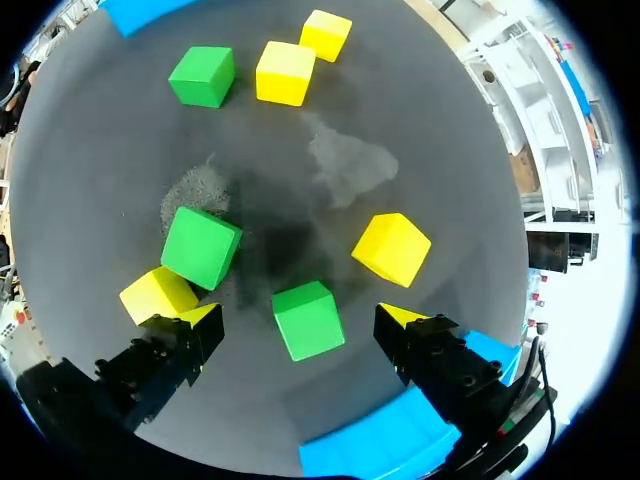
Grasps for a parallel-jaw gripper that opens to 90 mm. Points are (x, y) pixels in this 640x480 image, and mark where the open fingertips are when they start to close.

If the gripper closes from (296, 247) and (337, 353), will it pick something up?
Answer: Yes

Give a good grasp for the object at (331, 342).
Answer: [[262, 325], [347, 296]]

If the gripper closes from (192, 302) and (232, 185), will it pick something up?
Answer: No

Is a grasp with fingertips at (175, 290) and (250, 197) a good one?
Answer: No

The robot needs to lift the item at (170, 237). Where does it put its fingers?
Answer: [[156, 231], [270, 262]]

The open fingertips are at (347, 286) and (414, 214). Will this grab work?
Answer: Yes

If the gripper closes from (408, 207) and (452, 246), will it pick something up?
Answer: No

